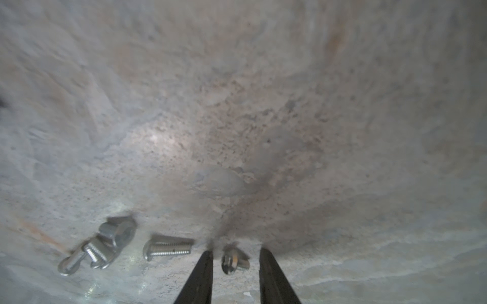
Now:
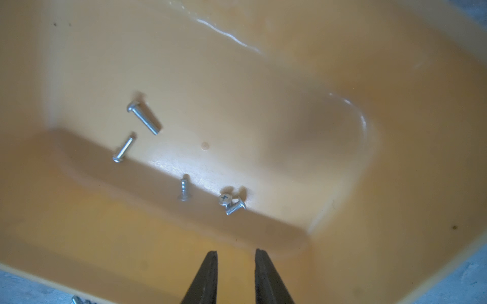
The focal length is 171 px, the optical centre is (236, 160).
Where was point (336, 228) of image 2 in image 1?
out of view
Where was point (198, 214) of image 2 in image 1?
out of view
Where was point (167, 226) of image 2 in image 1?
out of view
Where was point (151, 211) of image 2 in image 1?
out of view
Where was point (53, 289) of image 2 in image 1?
out of view
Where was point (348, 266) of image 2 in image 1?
out of view
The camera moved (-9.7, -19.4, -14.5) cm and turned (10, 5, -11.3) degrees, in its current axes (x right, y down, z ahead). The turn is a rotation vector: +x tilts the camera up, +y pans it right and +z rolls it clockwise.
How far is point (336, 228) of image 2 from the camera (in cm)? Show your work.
Same point in image 1: out of view, so can't triangulate
Depth ≈ 13.1 cm
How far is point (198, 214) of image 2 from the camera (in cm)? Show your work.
Same point in image 1: out of view, so can't triangulate
Depth ≈ 15.2 cm
